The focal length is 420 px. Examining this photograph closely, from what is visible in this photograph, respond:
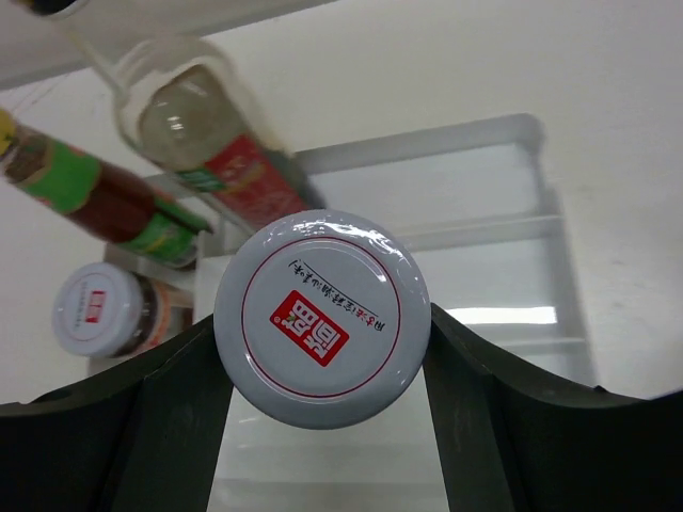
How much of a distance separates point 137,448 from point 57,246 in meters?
0.431

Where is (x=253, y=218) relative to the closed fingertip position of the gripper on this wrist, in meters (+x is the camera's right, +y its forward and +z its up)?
(-0.051, 0.114, 0.045)

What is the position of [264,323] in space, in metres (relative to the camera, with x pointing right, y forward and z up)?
(-0.022, 0.116, -0.018)

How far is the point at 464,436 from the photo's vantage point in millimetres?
93

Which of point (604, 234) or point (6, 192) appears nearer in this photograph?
point (604, 234)

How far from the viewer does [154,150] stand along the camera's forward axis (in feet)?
0.652

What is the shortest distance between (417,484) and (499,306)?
133mm

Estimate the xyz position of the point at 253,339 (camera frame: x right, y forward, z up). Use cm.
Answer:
(-2.5, 11.5, -2.2)

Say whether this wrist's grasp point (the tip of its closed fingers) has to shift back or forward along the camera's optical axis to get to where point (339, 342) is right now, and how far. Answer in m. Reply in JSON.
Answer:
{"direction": "back", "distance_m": 0.035}

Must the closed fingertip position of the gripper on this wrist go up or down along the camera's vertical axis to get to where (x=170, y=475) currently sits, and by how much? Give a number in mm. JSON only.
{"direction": "down", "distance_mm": 26}

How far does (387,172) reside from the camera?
0.347 m

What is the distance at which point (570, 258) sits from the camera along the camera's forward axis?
0.961 feet

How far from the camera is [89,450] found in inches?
2.40

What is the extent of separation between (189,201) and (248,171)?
189 mm

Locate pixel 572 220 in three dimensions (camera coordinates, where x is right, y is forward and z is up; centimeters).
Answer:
(16.6, 30.2, 2.9)

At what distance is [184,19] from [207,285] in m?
0.330

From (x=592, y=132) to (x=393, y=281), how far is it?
0.284 m

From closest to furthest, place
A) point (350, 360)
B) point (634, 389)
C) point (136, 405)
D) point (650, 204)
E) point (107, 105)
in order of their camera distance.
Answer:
point (136, 405), point (350, 360), point (634, 389), point (650, 204), point (107, 105)

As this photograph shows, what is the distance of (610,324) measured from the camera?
277 mm

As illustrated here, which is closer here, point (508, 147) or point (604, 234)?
point (604, 234)

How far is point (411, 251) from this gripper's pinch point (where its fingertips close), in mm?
184

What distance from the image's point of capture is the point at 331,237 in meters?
0.121

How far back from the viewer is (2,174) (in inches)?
8.64

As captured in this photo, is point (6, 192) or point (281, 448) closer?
point (281, 448)

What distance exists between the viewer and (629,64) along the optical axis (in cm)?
32.4

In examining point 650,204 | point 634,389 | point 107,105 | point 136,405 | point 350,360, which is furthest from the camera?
point 107,105

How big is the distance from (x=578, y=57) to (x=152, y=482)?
1.315 feet
